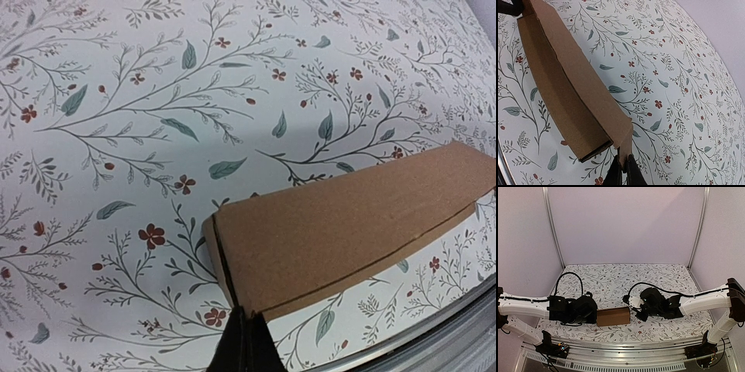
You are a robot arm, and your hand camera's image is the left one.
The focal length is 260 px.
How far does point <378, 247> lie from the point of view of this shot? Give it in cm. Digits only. 10.5
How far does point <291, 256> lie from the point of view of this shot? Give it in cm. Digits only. 10.5
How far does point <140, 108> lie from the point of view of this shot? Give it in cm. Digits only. 20.1
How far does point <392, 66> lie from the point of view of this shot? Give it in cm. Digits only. 27.2
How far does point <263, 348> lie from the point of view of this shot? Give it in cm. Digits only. 6.7
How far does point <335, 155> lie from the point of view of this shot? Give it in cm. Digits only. 22.8
